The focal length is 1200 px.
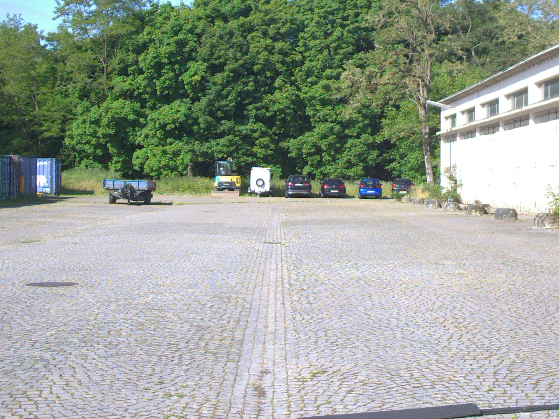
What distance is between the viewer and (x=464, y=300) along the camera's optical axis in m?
14.4

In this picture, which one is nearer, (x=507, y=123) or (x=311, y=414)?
(x=311, y=414)

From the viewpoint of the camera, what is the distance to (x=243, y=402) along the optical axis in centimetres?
835

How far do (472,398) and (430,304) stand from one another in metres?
5.87

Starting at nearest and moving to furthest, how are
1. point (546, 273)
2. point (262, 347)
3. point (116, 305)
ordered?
point (262, 347) → point (116, 305) → point (546, 273)

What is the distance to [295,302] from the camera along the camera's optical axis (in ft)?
48.9

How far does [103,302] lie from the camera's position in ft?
46.9

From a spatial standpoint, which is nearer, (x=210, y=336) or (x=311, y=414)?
(x=311, y=414)

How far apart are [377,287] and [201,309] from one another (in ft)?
11.3

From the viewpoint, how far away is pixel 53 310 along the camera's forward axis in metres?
13.3

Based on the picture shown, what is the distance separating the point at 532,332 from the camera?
11257 millimetres

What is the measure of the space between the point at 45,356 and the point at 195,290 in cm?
604

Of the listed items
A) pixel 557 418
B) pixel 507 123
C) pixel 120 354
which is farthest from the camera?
pixel 507 123

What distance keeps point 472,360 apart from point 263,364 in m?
1.73

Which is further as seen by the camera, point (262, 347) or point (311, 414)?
point (262, 347)

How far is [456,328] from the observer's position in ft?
38.9

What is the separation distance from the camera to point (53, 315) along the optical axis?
13.0 metres

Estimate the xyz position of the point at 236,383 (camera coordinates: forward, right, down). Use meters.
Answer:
(9.07, -0.33, 1.31)

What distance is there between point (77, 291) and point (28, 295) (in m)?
0.88

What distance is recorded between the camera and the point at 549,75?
1704 inches

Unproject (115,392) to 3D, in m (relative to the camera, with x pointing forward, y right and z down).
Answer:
(8.43, -1.15, 1.28)

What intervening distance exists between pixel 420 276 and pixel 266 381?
8.66 m

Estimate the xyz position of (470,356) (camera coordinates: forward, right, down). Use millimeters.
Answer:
(10080, 1607, 1227)
